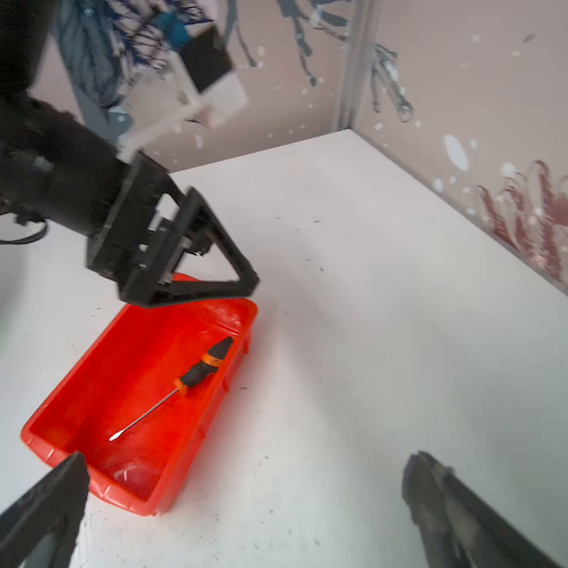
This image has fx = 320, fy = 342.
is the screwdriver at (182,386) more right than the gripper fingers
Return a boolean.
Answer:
false
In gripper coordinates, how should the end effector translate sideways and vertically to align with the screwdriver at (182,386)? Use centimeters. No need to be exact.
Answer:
left 6, down 15
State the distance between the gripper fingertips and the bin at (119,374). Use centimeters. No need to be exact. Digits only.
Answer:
30
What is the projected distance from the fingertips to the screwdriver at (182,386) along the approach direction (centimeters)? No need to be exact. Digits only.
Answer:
19
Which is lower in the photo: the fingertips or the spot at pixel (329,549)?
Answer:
the spot at pixel (329,549)
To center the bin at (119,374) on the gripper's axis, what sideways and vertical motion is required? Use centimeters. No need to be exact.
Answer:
left 14, down 15
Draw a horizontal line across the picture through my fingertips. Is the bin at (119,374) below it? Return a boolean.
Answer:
false
